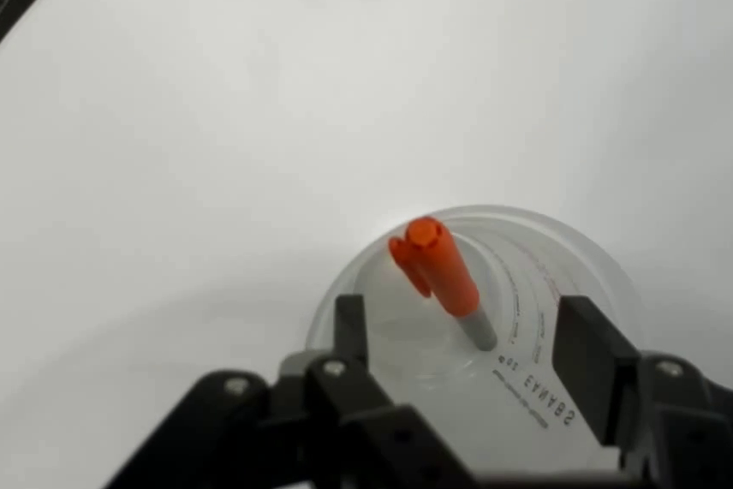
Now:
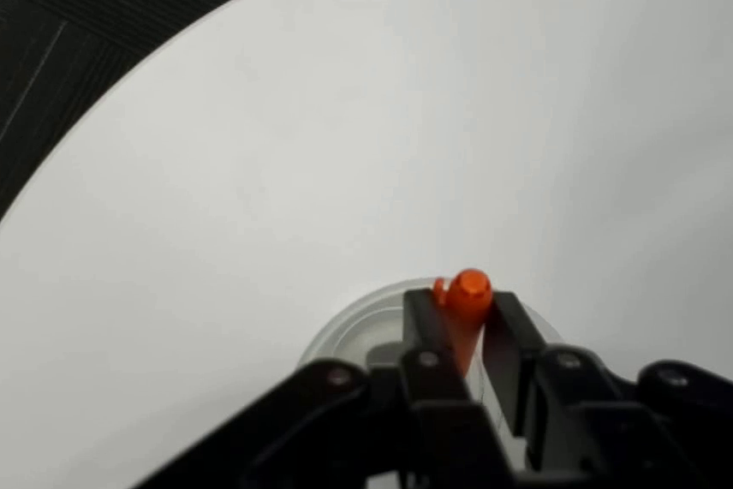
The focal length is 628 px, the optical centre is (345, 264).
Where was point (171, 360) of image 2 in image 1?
[169, 247]
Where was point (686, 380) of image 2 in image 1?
on the gripper
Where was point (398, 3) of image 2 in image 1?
out of view
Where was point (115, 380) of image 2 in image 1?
[108, 259]
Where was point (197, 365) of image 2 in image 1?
[196, 255]
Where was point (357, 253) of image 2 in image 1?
[384, 157]
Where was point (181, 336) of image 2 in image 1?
[183, 222]
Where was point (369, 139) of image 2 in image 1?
[416, 29]
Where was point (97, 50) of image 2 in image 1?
out of view
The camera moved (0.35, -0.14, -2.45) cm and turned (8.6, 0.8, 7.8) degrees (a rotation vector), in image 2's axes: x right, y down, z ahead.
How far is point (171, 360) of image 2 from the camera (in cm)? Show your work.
Match in image 1: (169, 247)
Lens distortion: small
Without the rotation = (169, 247) rotated by (-8.6, -0.8, -7.8) degrees = (163, 367)
Parallax in x = 163 - 171 = -8 px, too small to triangulate
Estimated depth ≈ 29.7 cm
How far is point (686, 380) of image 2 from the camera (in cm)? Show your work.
Match in image 1: it moves with the camera, so can't triangulate
Estimated depth ≈ 11.8 cm
